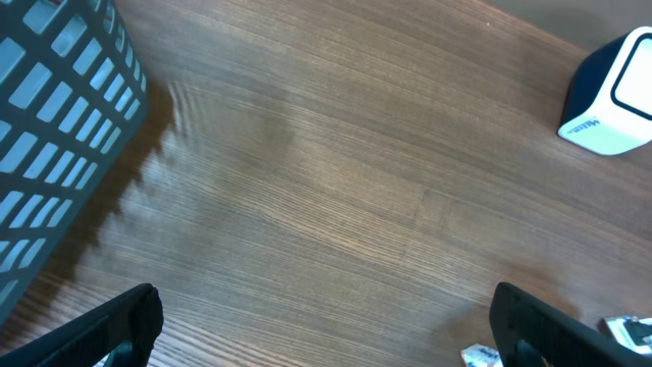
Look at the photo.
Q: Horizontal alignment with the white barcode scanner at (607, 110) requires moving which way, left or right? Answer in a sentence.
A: Relative to the end effector, the white barcode scanner at (607, 110) falls on the right.
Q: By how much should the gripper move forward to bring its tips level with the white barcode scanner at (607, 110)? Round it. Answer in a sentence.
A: Along where the gripper points, the separation between its tips and the white barcode scanner at (607, 110) is 30 cm.
